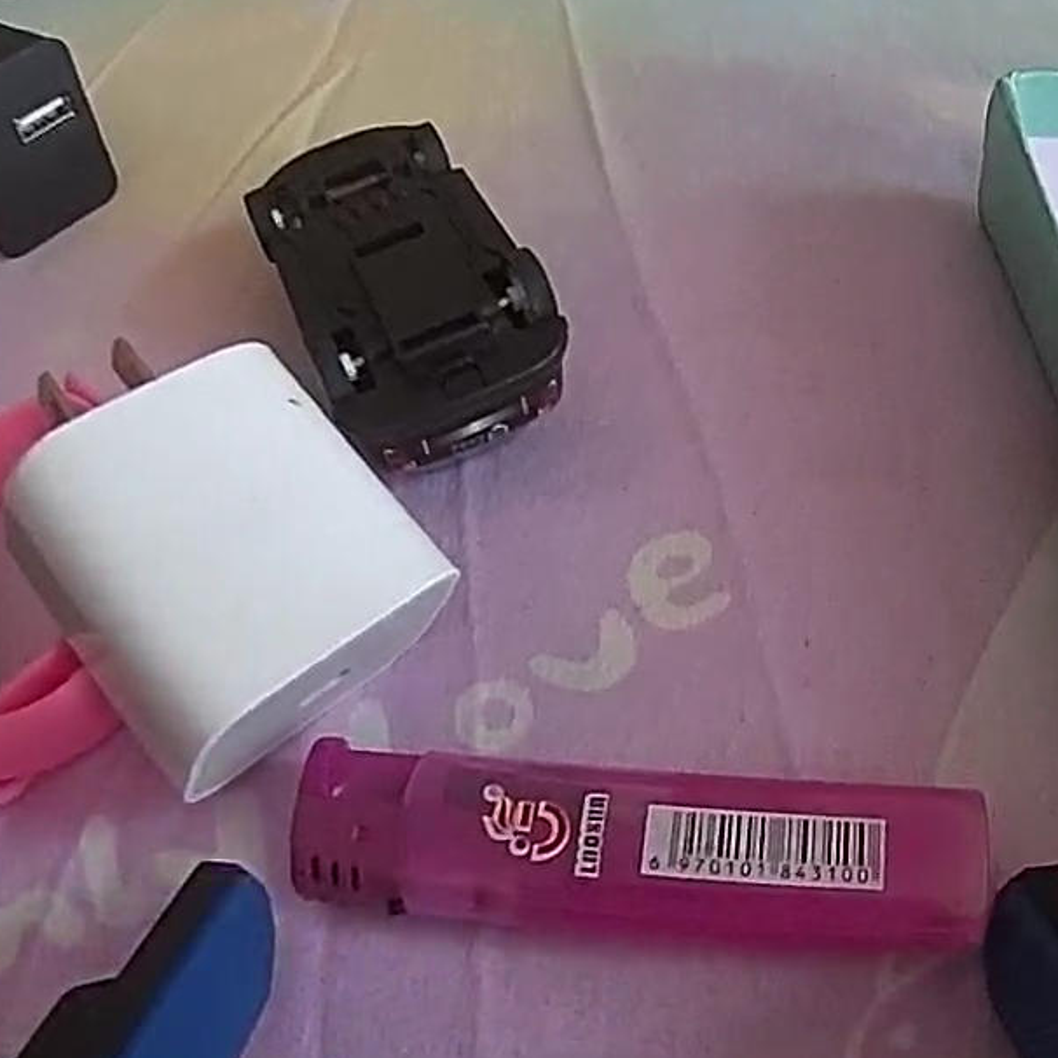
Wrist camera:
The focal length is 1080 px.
- gripper opening for the black toy car located at [432, 323]: 33 mm
